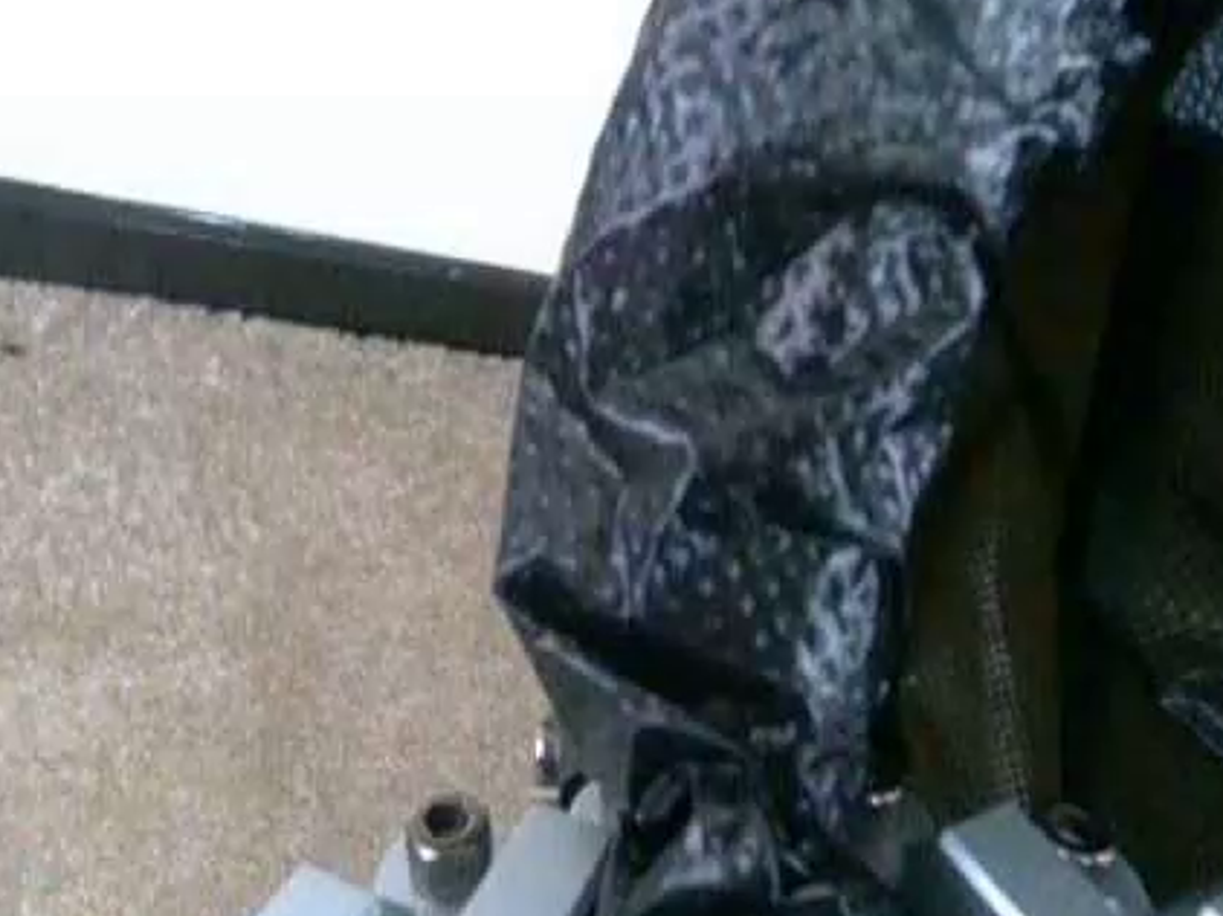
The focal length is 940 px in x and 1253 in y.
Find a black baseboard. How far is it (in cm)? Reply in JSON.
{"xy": [97, 233], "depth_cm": 44.9}
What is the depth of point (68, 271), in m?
0.463
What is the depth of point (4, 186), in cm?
42.6
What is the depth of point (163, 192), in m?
0.441
